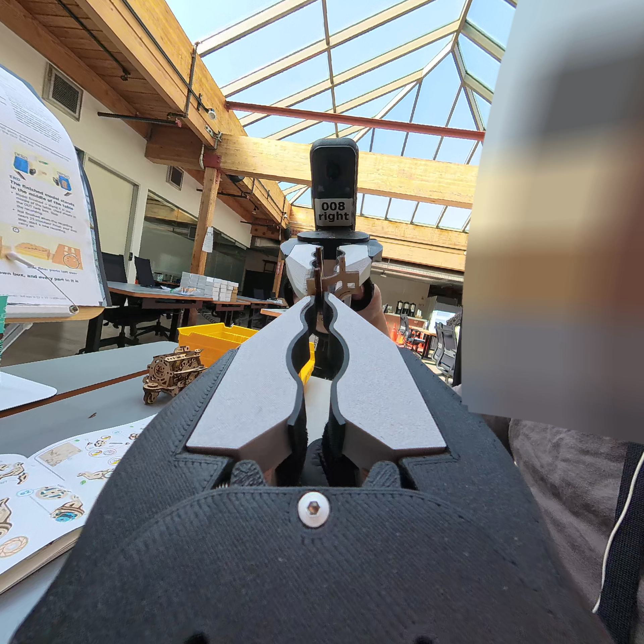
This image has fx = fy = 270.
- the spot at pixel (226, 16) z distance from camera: 3.664 m.
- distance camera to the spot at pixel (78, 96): 3.592 m.
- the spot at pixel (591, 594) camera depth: 0.205 m.
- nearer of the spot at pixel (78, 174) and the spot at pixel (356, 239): The spot at pixel (356, 239).
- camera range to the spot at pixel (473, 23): 4.330 m.
